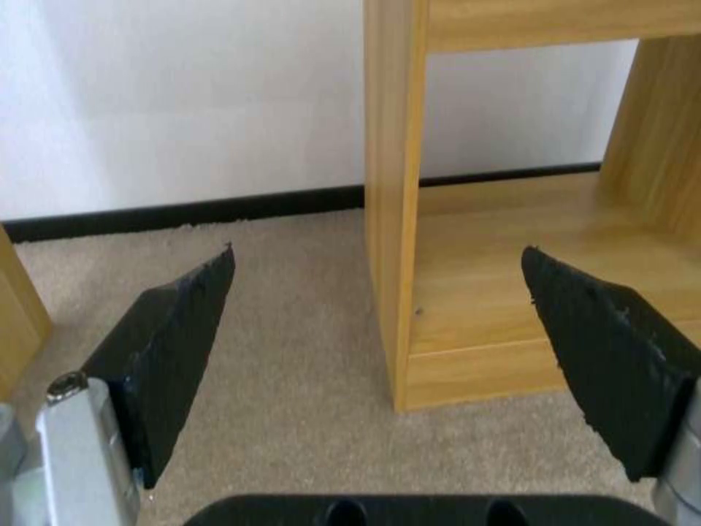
[request] How far from the camera would you say the spot at pixel (159, 101) is?
A) 21.6 centimeters
B) 41.3 centimeters
C) 79.1 centimeters
[reply] C
[request] The spot at pixel (146, 84): more than 40 centimeters from the lens or not?
A) No
B) Yes
[reply] B
[request] the depth at the spot at pixel (385, 136)?
A) 22.7 centimeters
B) 48.8 centimeters
[reply] B
[request] Could you estimate how far the spot at pixel (136, 225) is from the camera?
A) 90.4 centimeters
B) 45.3 centimeters
[reply] A
[request] In three-dimensional space, how far apart are the spot at pixel (385, 136) and the spot at pixel (51, 38)?
A) 16.8 centimeters
B) 73.9 centimeters
C) 155.0 centimeters
D) 35.3 centimeters
[reply] B
[request] In this image, is the spot at pixel (174, 500) over 20 centimeters away from the camera?
A) Yes
B) No
[reply] A
[request] Is the spot at pixel (51, 38) further away from the camera than the spot at pixel (418, 79)?
A) Yes
B) No
[reply] A
